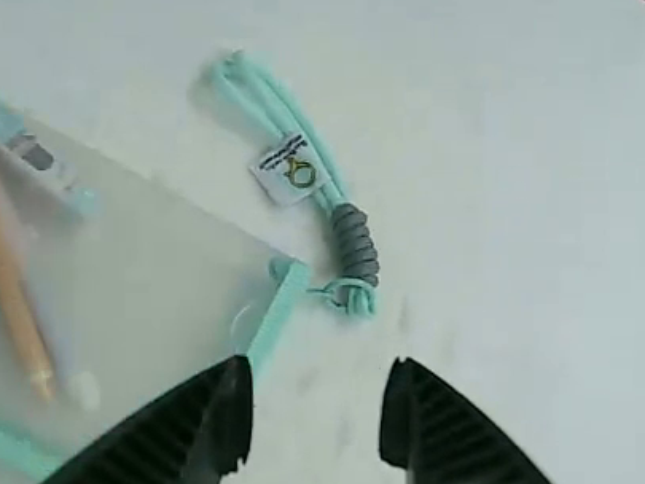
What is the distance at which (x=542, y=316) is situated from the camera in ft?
1.121

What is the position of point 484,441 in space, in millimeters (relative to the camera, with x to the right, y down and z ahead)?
(25, 30, 109)

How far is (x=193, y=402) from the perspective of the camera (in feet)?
0.395

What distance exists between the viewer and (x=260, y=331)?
0.303m

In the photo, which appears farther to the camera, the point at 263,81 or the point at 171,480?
the point at 263,81

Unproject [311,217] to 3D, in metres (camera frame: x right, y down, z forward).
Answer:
(-0.005, -0.011, 0.326)

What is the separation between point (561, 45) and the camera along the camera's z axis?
0.392 metres

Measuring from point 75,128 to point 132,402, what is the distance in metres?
0.119

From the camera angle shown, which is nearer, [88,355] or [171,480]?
[171,480]

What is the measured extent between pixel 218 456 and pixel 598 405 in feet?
0.862

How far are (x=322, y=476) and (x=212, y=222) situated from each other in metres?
0.117

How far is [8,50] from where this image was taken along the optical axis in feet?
1.008

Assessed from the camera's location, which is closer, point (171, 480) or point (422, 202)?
point (171, 480)

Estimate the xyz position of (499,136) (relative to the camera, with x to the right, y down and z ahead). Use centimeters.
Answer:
(8.8, -5.3, 36.5)

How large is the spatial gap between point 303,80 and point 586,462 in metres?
0.219

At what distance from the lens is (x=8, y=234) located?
11.30 inches

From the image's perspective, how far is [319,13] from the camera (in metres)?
0.356

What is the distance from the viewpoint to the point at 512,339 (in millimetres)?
333

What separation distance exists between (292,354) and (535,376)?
11.5 centimetres

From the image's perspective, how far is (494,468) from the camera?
4.01 inches

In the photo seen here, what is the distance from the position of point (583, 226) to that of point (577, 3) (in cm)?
12.9
